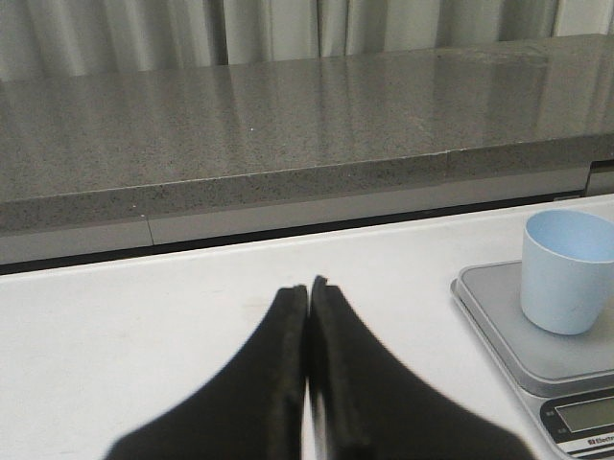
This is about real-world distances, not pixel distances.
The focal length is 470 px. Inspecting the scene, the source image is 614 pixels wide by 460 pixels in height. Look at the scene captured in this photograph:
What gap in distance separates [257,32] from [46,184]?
69.9cm

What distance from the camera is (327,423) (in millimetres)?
76

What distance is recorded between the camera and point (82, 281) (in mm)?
539

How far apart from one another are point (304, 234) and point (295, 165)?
0.330 ft

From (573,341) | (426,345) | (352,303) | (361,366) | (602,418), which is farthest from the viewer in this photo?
(352,303)

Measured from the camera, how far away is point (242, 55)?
110.9 cm

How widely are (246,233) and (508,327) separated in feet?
1.069

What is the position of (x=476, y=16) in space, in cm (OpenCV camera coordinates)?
(41.7, -47.5, 117.3)

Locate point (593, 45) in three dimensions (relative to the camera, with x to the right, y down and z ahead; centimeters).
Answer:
(65.4, -37.4, 108.5)

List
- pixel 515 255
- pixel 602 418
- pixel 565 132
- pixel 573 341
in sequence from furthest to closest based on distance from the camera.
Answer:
1. pixel 565 132
2. pixel 515 255
3. pixel 573 341
4. pixel 602 418

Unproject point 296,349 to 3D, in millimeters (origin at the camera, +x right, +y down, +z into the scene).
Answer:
(-2, 26, 86)

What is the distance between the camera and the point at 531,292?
385 mm

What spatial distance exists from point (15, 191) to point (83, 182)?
2.86 inches

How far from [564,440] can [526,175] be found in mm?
390

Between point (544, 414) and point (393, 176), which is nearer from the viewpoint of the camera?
point (544, 414)

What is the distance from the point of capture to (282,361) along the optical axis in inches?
3.11

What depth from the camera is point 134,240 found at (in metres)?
0.576

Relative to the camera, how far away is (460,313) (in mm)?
469

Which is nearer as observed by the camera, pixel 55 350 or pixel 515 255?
pixel 55 350

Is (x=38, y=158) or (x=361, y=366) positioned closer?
(x=361, y=366)

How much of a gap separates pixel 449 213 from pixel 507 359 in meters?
0.289

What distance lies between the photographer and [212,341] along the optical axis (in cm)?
45.0

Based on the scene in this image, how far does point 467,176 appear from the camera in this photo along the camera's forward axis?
61.0cm
